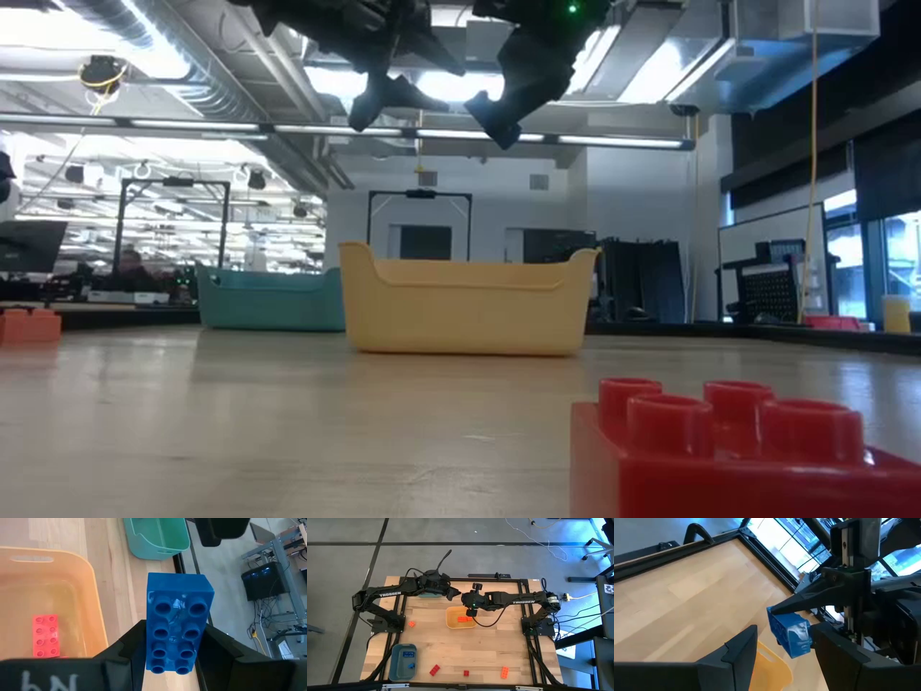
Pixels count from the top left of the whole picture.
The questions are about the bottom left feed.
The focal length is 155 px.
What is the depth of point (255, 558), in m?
3.16
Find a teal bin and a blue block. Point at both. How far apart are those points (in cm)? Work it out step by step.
Teal bin: pixel (158, 537), depth ≈ 44.6 cm
Blue block: pixel (177, 626), depth ≈ 8.3 cm
Gap across the image ≈ 20.4 cm
Depth gap = 44.6 − 8.3 = 36.3 cm
Total distance = √(gap across the image² + depth gap²) = √(20.4² + 36.3²) = 41.6 cm
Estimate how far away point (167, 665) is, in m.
0.10
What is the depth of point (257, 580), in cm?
254.9
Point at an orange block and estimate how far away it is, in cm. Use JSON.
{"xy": [46, 635], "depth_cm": 23.2}
